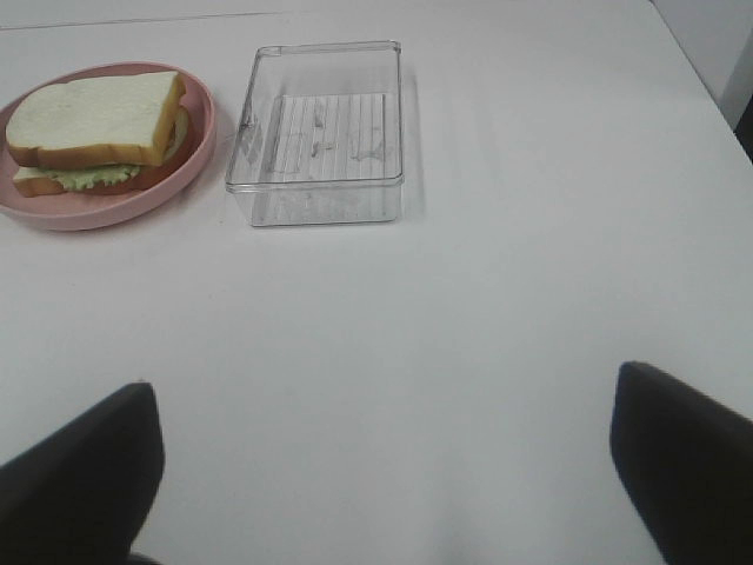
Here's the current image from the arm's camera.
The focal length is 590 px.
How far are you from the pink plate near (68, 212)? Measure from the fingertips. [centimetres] 43.4
